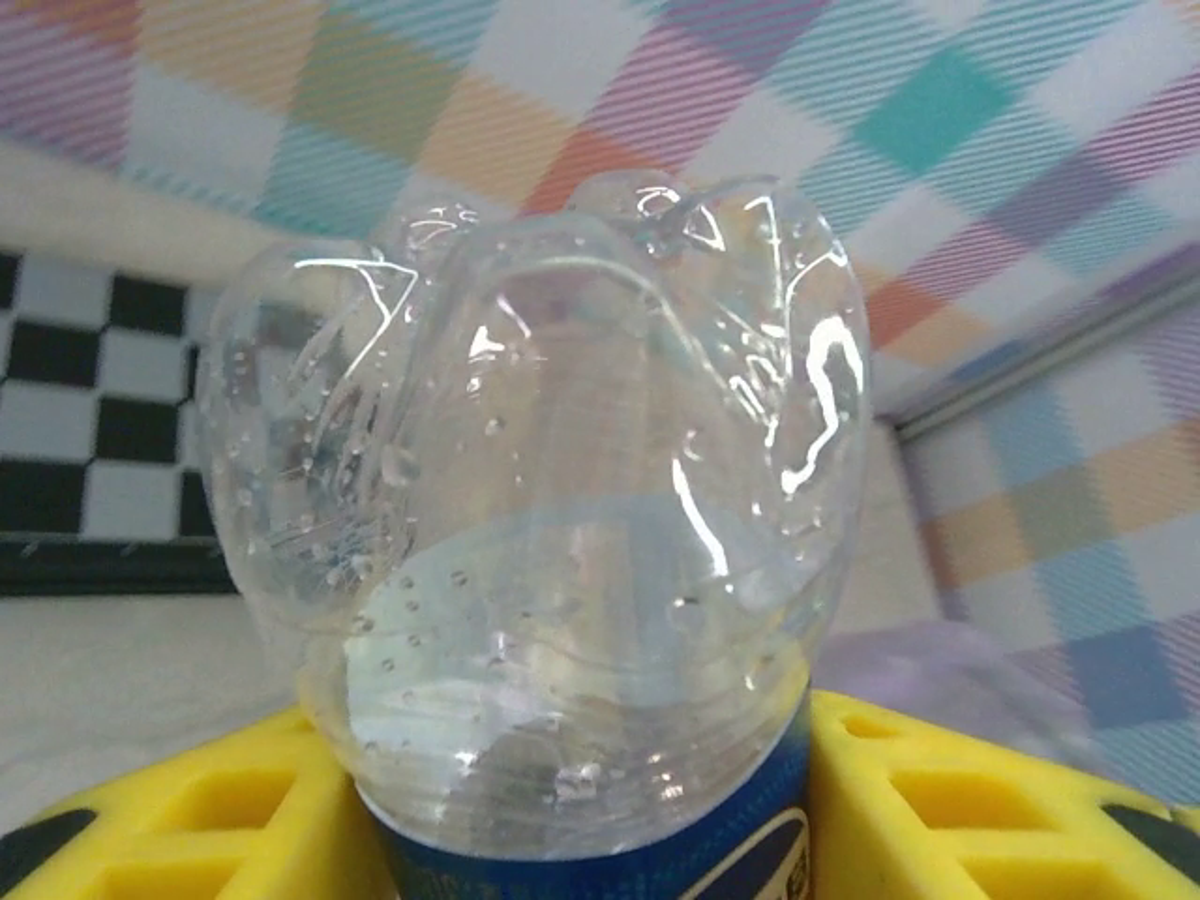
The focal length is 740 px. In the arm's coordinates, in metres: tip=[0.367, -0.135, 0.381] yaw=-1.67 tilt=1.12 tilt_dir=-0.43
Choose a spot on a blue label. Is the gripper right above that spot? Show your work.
Blue label: pixel (743, 852)
Where the gripper would land: (595, 731)
Gap right in the picture ≈ -0.001 m
Gap up in the picture ≈ -0.015 m
Picture right, in the arm's axes = (cos(yaw), sin(yaw)) = (cos(-1.67), sin(-1.67)) = (-0.099, -0.995)
Picture up, in the arm's axes = (-sin(yaw), cos(yaw)) = (0.995, -0.099)
Move = gap right * picture right + gap up * picture up = -0.001 * (-0.099, -0.995) + (-0.015) * (0.995, -0.099) = (-0.015, 0.002) m
Target = tip + move = (0.367, -0.135) + (-0.015, 0.002) = (0.352, -0.133) m
Length of the move = sqrt((-0.015)^2 + 0.002^2) = 0.015 m
Lined up (within 0.02 m)? 0.015 < 0.02, so yes
